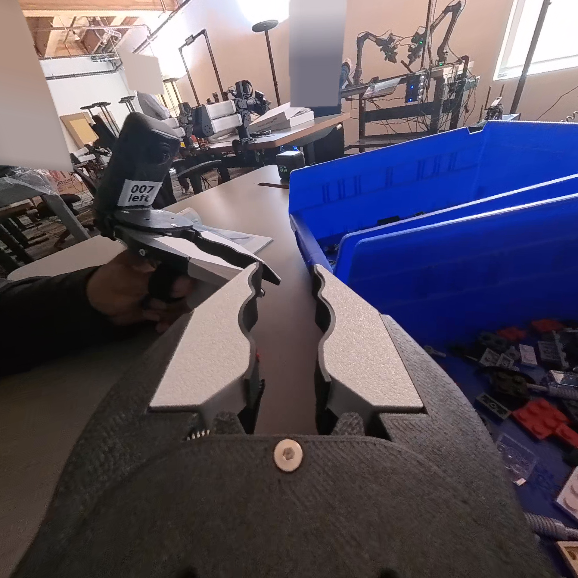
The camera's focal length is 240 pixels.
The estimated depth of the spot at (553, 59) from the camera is 220 cm.
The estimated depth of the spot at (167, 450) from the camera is 5 cm.
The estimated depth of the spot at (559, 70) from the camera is 217 cm.
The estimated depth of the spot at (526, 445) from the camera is 14 cm.
